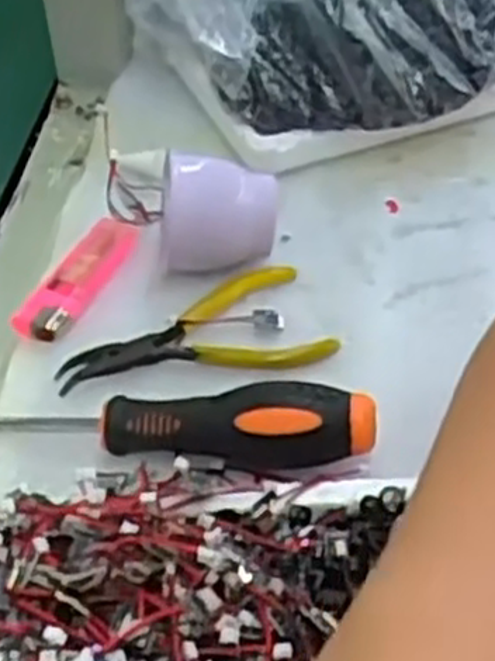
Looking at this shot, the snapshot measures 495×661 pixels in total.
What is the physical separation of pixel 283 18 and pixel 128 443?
0.260 m

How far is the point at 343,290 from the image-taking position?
468mm

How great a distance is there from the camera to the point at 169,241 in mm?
462

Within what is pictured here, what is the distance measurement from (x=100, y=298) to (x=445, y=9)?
0.249 meters

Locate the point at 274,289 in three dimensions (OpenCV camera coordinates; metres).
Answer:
(0.013, -0.019, 0.466)

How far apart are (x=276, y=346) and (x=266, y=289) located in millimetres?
37

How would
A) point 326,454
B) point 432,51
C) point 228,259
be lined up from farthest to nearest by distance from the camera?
1. point 432,51
2. point 228,259
3. point 326,454

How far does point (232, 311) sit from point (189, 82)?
18.9 centimetres

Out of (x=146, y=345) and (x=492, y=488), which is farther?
(x=146, y=345)

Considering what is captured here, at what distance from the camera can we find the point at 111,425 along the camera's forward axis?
1.307 feet

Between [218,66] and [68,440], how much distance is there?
0.728 feet

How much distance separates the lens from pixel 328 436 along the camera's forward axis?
1.252 ft

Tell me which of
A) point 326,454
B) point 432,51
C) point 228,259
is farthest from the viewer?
point 432,51

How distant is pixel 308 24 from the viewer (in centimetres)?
51.9

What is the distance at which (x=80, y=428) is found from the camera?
0.406 metres

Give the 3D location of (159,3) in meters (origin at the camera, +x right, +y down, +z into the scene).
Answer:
(-0.048, -0.179, 0.549)

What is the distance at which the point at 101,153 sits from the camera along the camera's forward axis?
52.2cm

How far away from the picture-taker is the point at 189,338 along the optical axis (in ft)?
1.440

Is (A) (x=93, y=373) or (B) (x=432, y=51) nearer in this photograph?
(A) (x=93, y=373)

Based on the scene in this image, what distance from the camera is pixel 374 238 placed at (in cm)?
49.5

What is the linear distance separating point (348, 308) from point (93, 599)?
198mm

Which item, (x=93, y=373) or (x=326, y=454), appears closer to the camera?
(x=326, y=454)

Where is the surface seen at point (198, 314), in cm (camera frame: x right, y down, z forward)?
(-2.1, -0.7, 44.5)
